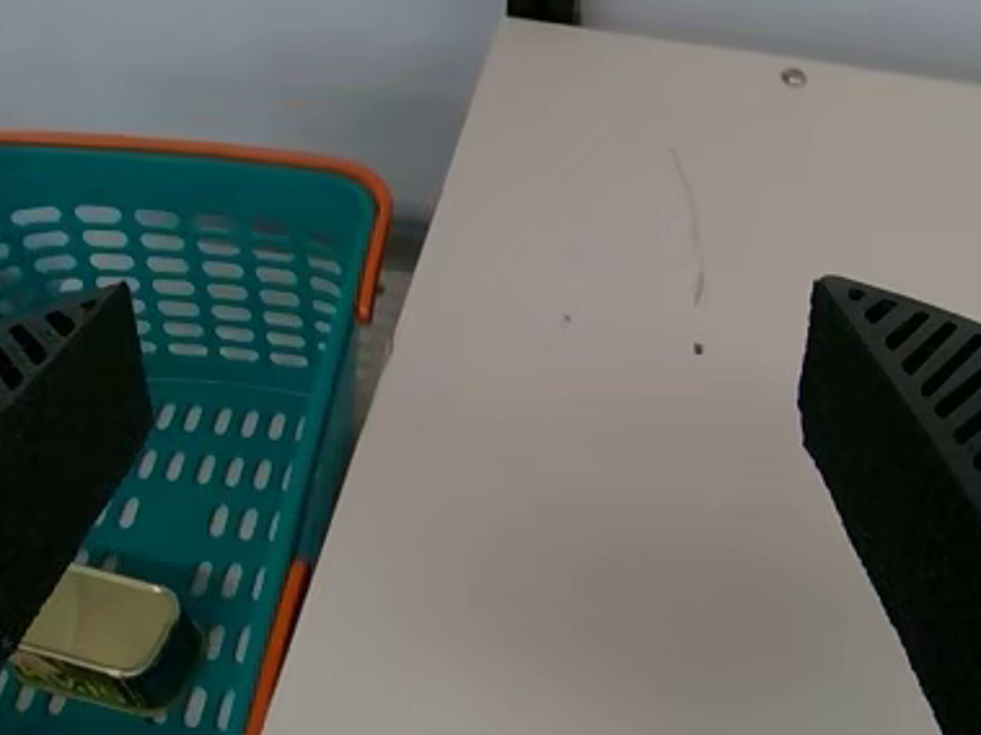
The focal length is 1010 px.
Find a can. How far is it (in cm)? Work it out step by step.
Position in the image: (107, 619)
Edge pixels: (90, 703), (130, 577)
Size in pixels = sqrt((130 - 90)^2 + (703 - 577)^2) = 132 px
Real size ≈ 6.8 cm
Distance = focal length * real size / size in pixels = 1010 * 6.8 / 132 = 52.0 cm
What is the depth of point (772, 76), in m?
0.56
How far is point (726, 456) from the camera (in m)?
0.40
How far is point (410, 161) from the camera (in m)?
0.75
